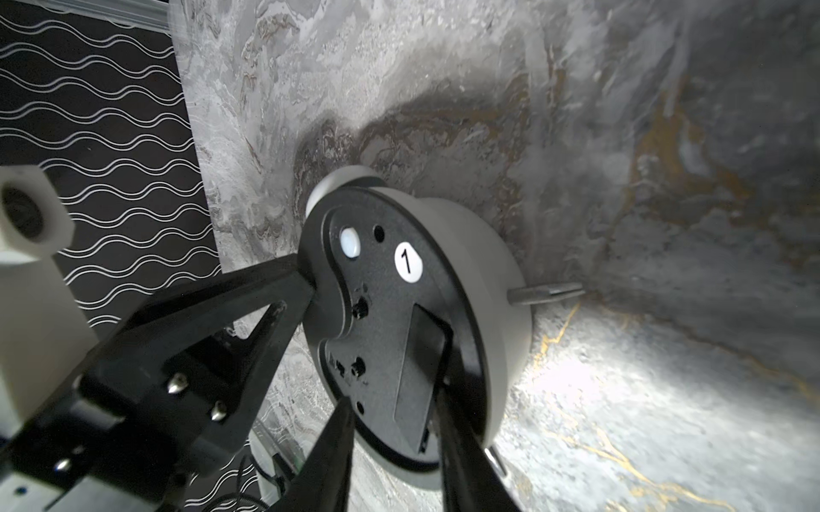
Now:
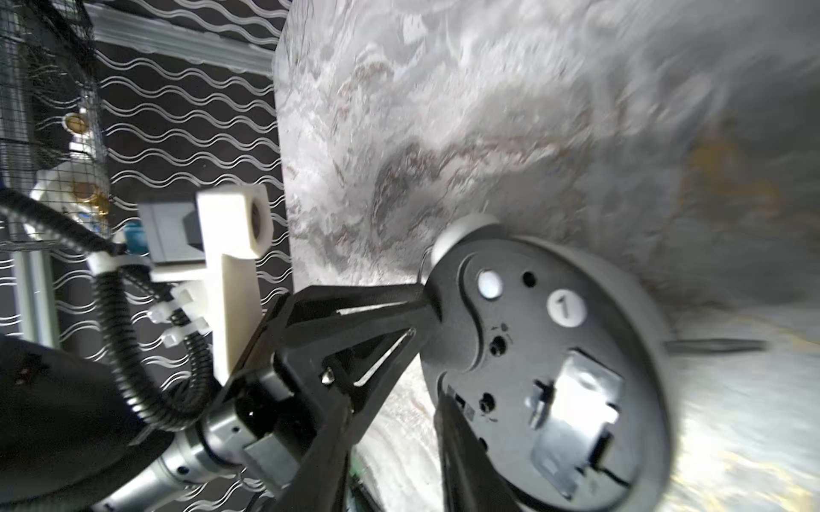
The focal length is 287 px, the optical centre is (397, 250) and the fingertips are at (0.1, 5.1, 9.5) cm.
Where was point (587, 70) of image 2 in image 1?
[518, 22]
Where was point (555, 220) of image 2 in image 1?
[488, 217]
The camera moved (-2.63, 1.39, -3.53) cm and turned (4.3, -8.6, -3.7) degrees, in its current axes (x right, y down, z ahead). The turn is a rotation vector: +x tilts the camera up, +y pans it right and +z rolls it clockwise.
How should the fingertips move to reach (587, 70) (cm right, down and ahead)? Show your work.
Same point in image 1: (518, 22)
Lens distortion: small
With the camera's turn undone = (518, 22) rotated by (-4.3, 8.6, 3.7) degrees = (579, 48)
Shift in y = 48 - 70 = -22 px
Pixels from centre = 48 - 250 = -202 px
Depth = (focal length * move down - pixels from centre * move ahead) / shift = (287 * 1.39 - (-202) * (-3.53)) / (-22) = (398.93 - 713.06) / (-22) = -314.13 / (-22) = 14.3 cm
Right of the camera ~ 9.5 cm
Down from the camera ~ -8.4 cm
From the fingertips = (right, down, depth) - fingertips = (9.5, -8.4, 14.3) - (0.1, 5.1, 9.5) = (9.4, -13.5, 4.8) cm
Would the fingertips close on that exact spot? no
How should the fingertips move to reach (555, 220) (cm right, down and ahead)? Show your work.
Same point in image 1: (488, 217)
Lens distortion: small
With the camera's turn undone = (488, 217) rotated by (-4.3, 8.6, 3.7) degrees = (539, 245)
Shift in y = 245 - 220 = 25 px
Pixels from centre = 245 - 250 = -5 px
Depth = (focal length * move down - pixels from centre * move ahead) / shift = (287 * 1.39 - (-5) * (-3.53)) / 25 = (398.93 - 17.65) / 25 = 381.28 / 25 = 15.3 cm
Right of the camera = (x - centre x) * depth / focal length = (555 - 397) * 15.3 / 287 = 8.4 cm
Down from the camera = (y - centre y) * depth / focal length = (220 - 250) * 15.3 / 287 = -1.6 cm
From the fingertips = (right, down, depth) - fingertips = (8.4, -1.6, 15.3) - (0.1, 5.1, 9.5) = (8.3, -6.7, 5.8) cm
Would the fingertips close on that exact spot? no
